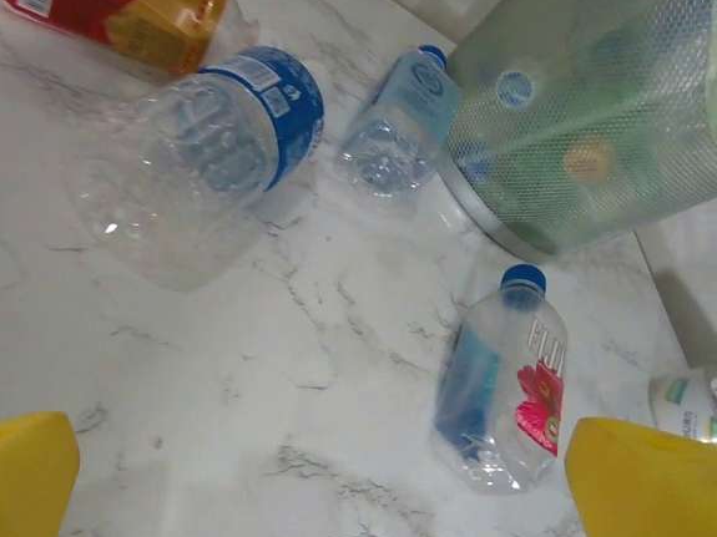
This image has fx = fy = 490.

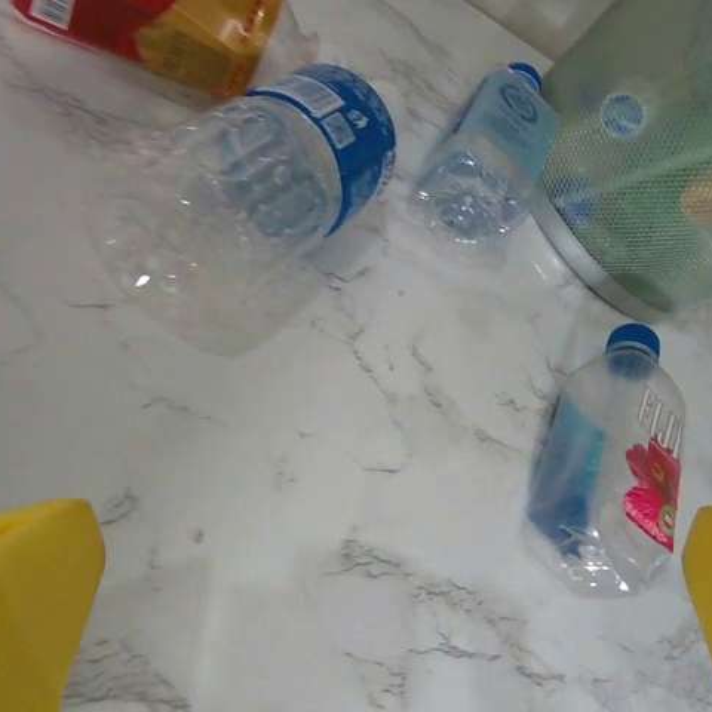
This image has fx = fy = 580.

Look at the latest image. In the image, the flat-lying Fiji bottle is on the right.
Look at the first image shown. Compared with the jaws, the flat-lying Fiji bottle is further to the right in the image.
